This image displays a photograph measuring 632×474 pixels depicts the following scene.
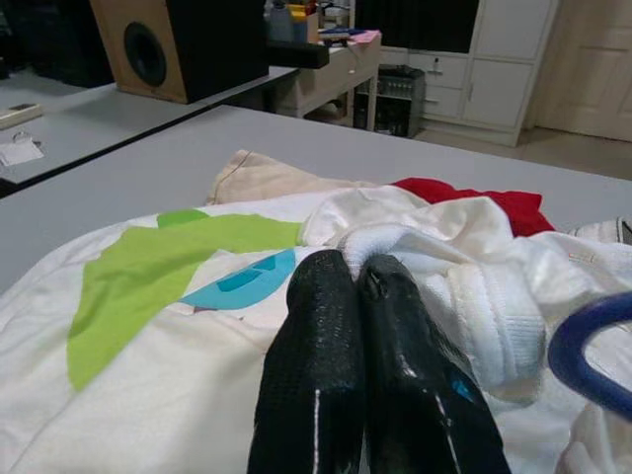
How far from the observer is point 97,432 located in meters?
0.140

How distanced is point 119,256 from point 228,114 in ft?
1.831

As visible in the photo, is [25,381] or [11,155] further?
[11,155]

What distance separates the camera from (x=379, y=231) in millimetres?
94

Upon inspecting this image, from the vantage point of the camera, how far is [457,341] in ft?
0.279

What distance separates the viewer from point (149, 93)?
820 mm

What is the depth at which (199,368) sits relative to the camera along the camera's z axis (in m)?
0.165

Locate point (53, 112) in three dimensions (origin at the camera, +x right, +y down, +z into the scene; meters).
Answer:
(-0.507, -0.240, 0.758)

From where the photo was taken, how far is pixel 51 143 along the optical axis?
0.631 metres

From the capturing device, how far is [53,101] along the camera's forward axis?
2.646ft

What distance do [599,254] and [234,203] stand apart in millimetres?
283

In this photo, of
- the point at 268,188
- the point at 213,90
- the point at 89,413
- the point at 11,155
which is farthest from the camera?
the point at 213,90

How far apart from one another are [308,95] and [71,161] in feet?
2.173

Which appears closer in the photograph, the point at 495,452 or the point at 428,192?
the point at 495,452

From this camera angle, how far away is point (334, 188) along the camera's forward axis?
485 mm

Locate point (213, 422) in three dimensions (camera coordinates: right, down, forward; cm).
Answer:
(-3.9, 6.7, 14.6)

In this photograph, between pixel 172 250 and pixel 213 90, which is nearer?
pixel 172 250

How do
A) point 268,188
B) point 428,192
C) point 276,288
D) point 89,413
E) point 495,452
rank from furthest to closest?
point 268,188
point 428,192
point 276,288
point 89,413
point 495,452

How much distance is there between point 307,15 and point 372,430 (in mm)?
1176

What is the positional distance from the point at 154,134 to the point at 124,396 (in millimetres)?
597

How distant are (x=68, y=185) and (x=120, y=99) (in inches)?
14.73

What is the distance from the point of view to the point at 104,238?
0.917 ft

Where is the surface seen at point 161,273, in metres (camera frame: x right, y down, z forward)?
(-0.096, 0.021, 0.242)
